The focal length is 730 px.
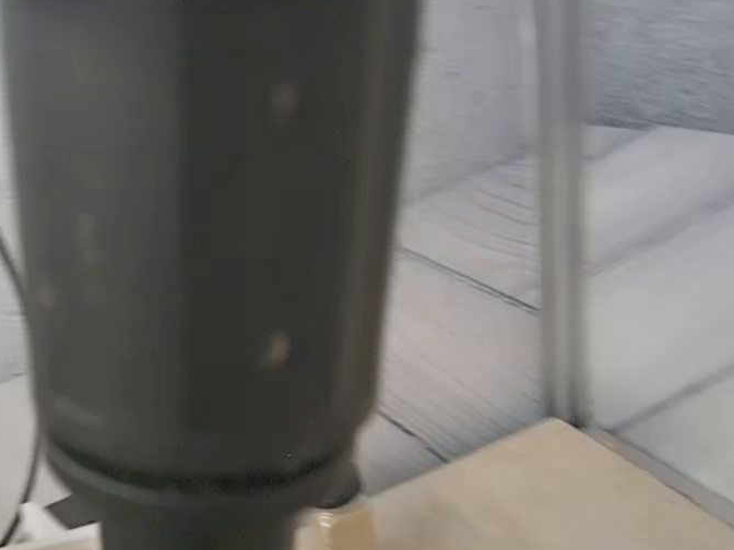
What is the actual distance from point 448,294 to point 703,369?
20.1 centimetres

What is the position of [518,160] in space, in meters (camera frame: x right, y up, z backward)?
(0.117, 0.082, -0.700)

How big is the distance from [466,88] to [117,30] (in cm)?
63.6

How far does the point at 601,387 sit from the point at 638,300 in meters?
0.097

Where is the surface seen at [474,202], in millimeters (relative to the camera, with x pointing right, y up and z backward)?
(82, 50, -688)

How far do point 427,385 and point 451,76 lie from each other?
24.7cm

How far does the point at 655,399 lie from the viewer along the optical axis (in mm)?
683

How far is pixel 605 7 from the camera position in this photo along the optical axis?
2.093 ft

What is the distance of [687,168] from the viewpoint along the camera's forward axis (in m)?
0.611

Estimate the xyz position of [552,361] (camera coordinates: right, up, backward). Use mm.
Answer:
(166, -84, -754)

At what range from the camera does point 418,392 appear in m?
0.708

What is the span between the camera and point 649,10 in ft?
1.992

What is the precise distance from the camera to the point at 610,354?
2.355 feet

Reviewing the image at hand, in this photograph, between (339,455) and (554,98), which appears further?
(554,98)

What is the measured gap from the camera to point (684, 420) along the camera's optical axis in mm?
663

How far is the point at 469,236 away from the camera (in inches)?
27.30

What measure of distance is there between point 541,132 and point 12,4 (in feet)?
2.199

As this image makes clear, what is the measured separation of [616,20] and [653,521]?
349 millimetres

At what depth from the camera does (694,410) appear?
652mm
